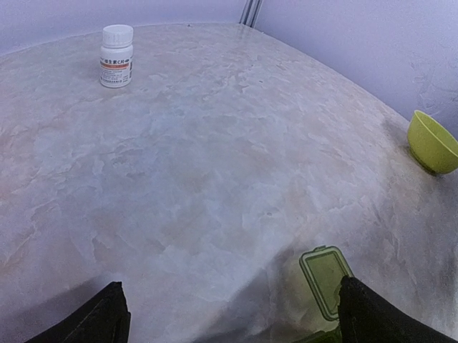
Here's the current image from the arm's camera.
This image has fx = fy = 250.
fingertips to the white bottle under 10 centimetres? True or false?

False

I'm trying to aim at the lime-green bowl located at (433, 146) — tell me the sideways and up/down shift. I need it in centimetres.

26.6 centimetres right and 0.5 centimetres up

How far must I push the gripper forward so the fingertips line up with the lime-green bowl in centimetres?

18.0 centimetres

